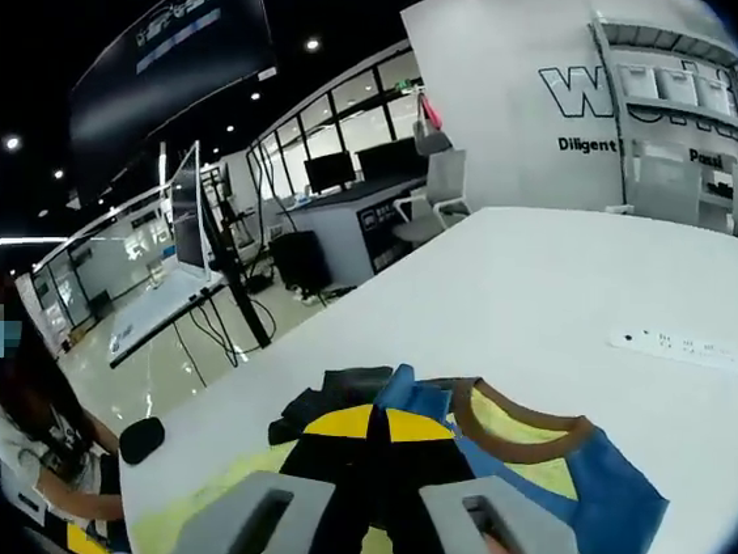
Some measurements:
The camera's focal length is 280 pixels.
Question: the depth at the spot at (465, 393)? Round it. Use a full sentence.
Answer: The spot at (465, 393) sits 25 cm from the camera.

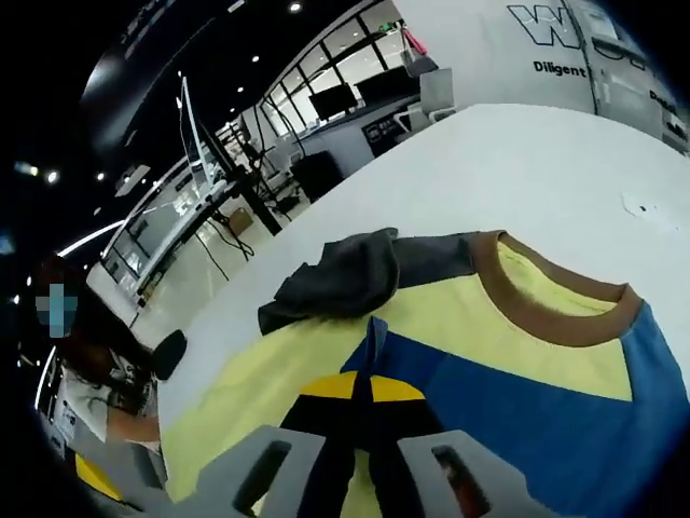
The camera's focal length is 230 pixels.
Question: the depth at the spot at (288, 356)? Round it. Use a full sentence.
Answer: The spot at (288, 356) sits 17 cm from the camera.

